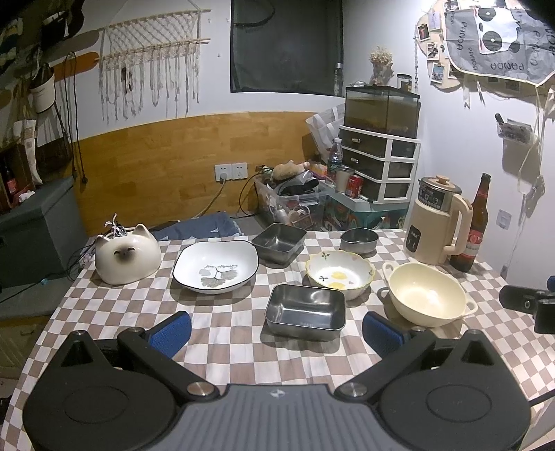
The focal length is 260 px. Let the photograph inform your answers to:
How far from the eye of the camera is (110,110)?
0.929 metres

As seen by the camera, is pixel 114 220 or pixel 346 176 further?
pixel 346 176

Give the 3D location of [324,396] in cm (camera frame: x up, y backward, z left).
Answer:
(-3.6, -5.8, -1.2)

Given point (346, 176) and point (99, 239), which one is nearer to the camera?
point (99, 239)

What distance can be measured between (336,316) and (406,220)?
2.811 ft

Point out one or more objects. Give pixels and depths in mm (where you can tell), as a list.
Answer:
- cream kettle (439, 225): 561 mm
- ceramic cat (127, 255): 519 mm
- flowered bowl (340, 274): 575 mm
- cream two-handled bowl (426, 293): 512 mm
- round steel bowl (359, 240)
- brown bottle (475, 225): 515 mm

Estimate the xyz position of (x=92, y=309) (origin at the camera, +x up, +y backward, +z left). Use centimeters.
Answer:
(-12.1, -45.7, 40.3)

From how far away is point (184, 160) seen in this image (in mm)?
1179

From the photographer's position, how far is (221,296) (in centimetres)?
52.3

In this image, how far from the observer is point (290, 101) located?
1.204 meters

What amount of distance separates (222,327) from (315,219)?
0.837 m

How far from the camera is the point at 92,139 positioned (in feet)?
3.127

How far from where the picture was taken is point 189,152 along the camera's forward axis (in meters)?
1.170

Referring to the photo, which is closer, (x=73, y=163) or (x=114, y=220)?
(x=114, y=220)

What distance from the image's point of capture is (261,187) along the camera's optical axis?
1.236 metres

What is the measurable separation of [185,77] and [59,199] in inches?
32.37

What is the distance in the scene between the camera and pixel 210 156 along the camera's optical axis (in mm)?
1214

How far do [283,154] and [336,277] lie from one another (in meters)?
0.966
